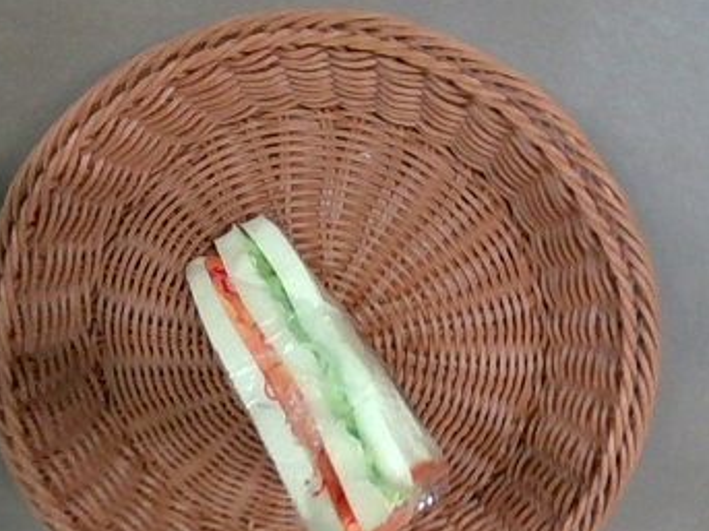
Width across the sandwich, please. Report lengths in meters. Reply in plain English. Something like 0.053 metres.
